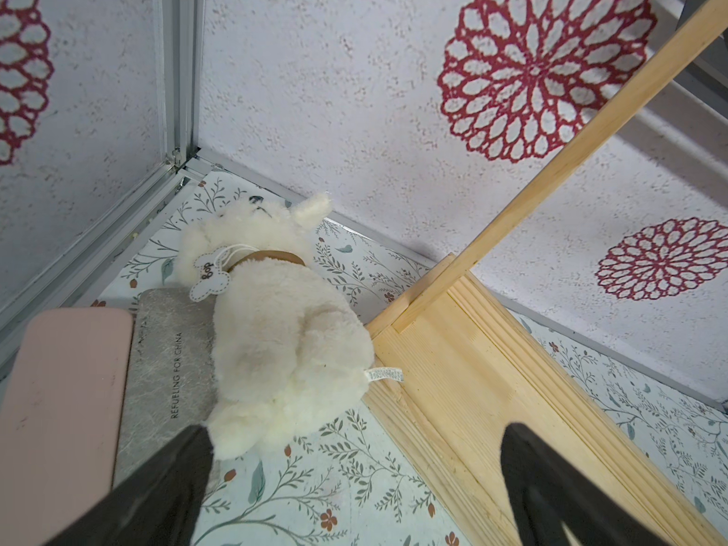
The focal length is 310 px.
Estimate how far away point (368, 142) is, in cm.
44.0
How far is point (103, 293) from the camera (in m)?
0.296
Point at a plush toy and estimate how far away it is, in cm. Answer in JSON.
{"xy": [294, 349], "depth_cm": 21.9}
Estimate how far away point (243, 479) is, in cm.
26.0
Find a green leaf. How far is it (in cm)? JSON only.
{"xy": [256, 490], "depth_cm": 25.9}
